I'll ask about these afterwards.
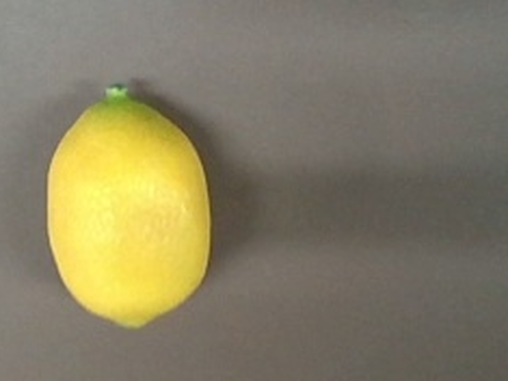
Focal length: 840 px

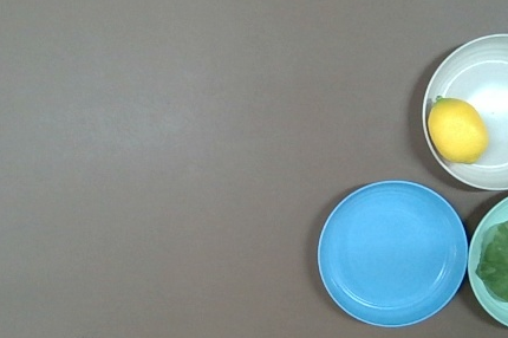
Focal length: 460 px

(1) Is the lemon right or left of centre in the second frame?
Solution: right
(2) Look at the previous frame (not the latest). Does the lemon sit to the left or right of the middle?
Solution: left
